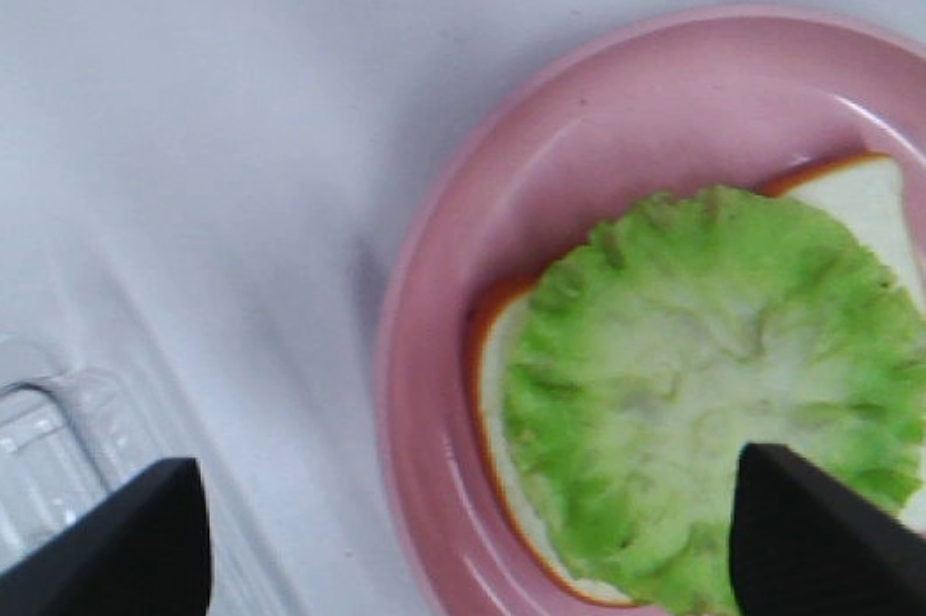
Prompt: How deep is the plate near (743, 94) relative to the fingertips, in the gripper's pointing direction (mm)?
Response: About 147 mm.

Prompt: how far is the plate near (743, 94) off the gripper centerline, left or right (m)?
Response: 0.081 m right.

